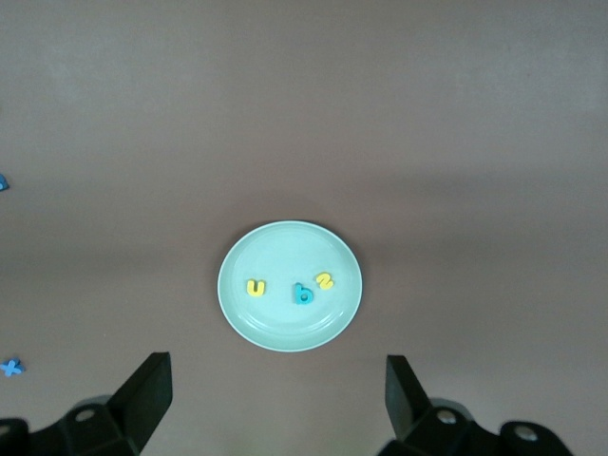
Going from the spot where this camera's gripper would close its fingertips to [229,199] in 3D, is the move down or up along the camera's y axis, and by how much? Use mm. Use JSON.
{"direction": "up", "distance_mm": 100}

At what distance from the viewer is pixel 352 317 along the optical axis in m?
0.546

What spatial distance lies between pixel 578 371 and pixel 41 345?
2.754ft

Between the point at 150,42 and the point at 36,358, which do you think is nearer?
the point at 150,42

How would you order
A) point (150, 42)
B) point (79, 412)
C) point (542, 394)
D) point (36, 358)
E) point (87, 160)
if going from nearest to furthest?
1. point (79, 412)
2. point (150, 42)
3. point (87, 160)
4. point (36, 358)
5. point (542, 394)

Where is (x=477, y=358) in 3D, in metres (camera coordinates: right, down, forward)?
(0.271, 0.205, 0.578)

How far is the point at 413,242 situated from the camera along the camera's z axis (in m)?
0.517

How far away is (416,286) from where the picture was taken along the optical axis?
21.14 inches

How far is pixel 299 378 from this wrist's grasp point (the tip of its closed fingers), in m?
0.449

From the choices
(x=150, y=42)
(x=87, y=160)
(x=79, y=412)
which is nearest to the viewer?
(x=79, y=412)

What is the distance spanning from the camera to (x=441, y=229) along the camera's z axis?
51.3cm

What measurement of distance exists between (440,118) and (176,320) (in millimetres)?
461

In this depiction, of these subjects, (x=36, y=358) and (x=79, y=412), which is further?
(x=36, y=358)

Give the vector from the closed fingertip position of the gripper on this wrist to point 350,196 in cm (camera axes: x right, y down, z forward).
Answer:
(6.9, -10.4, 32.9)

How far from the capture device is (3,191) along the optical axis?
1.547ft

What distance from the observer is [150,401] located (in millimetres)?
129

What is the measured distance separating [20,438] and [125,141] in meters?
0.427

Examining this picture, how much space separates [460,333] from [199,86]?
510mm

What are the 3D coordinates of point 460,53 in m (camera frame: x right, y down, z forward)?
(0.189, -0.216, 0.447)

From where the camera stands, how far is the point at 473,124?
1.551 ft

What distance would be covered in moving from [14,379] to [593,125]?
35.51 inches

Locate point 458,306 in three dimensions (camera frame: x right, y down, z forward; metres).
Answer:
(0.228, 0.115, 0.549)

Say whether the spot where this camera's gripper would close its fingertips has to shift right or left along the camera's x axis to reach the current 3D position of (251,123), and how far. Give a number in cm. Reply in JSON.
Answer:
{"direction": "left", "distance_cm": 5.8}

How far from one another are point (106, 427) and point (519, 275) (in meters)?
0.573

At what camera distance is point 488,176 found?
0.494 meters

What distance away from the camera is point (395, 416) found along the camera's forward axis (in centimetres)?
13.2

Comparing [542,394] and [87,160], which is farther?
[542,394]
